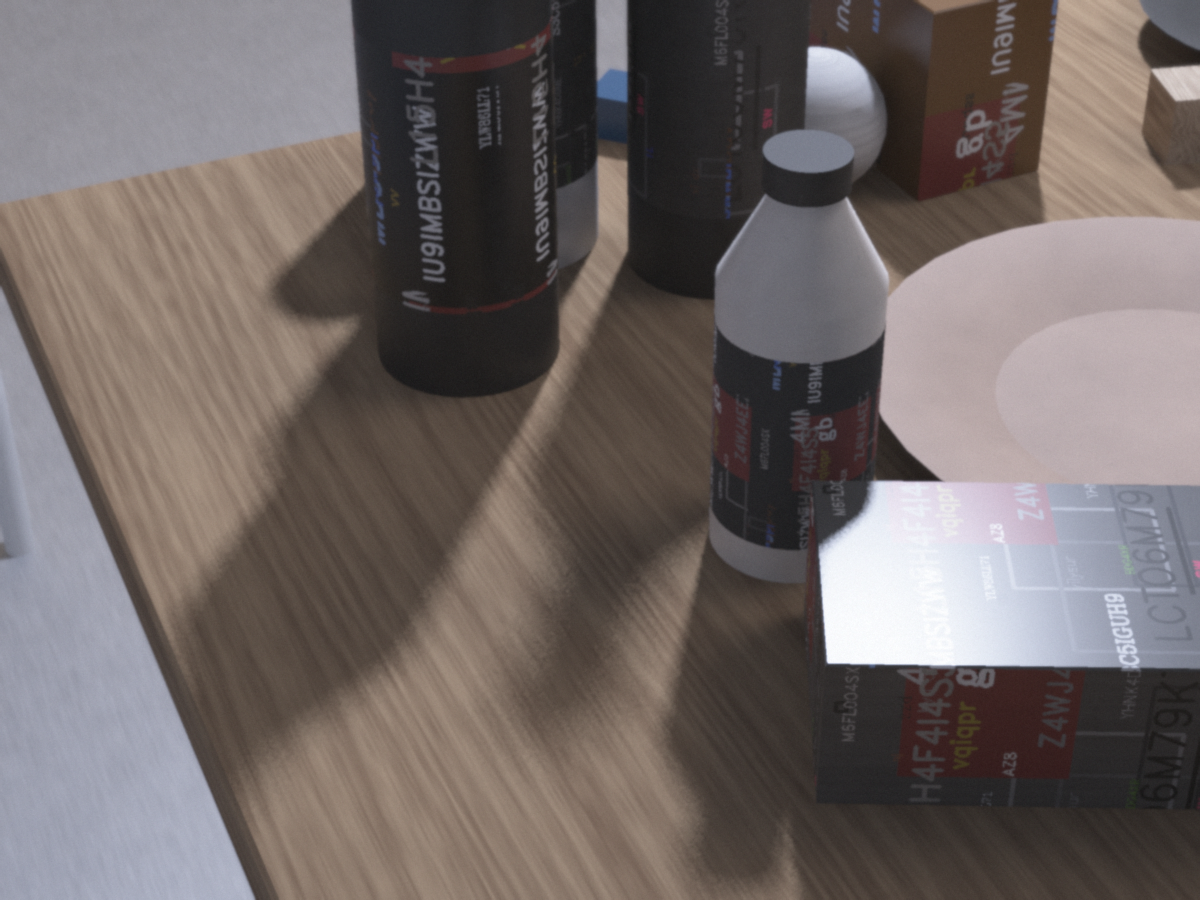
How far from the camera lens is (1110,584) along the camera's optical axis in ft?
2.309

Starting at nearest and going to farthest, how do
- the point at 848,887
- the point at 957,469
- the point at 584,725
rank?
the point at 848,887, the point at 584,725, the point at 957,469

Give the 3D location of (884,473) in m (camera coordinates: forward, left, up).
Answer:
(0.854, -0.109, -0.009)

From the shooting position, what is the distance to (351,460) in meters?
0.864

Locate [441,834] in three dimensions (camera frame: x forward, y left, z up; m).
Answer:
(0.699, 0.050, -0.121)

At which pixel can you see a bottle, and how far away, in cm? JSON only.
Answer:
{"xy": [793, 356], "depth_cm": 74.3}

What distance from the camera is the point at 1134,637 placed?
26.88 inches

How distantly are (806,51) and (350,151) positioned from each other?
25.7cm

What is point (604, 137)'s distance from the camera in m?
1.079

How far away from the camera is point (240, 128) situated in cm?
285.1

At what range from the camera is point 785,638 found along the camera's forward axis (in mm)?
775

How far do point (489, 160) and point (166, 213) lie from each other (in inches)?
9.60

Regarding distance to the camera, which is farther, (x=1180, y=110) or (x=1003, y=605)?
(x=1180, y=110)

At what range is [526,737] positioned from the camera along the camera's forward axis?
0.735 metres

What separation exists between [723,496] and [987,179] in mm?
313

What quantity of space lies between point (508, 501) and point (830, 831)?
20.5 cm

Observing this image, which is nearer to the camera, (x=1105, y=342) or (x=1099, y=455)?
(x=1099, y=455)

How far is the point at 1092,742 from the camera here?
689 mm
